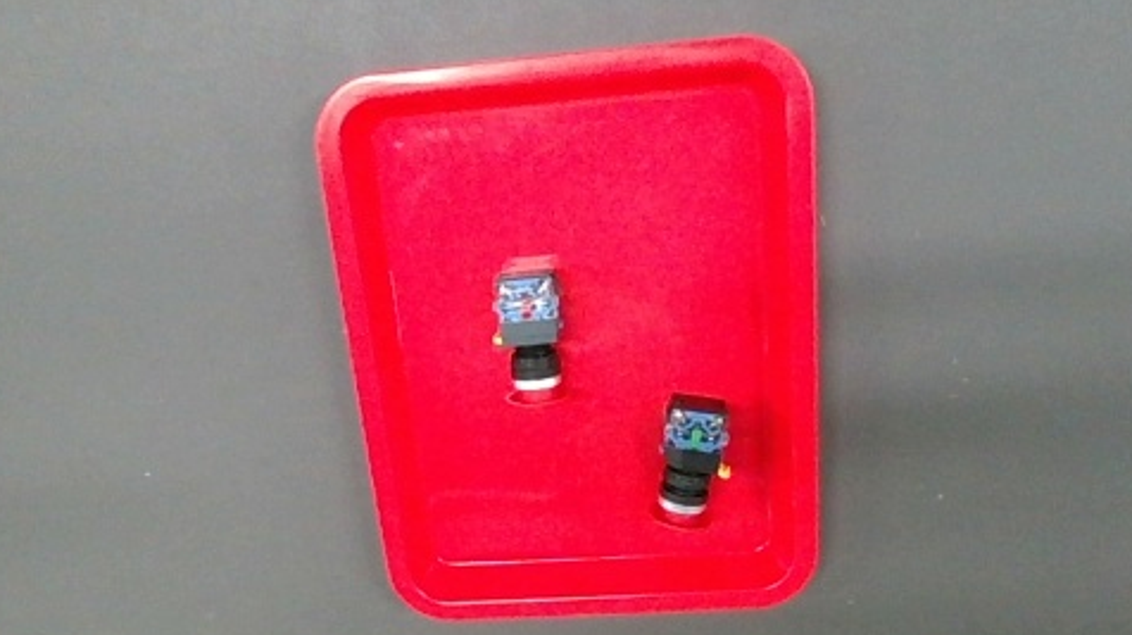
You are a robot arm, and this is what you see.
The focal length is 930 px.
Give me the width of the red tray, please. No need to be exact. 0.27 metres
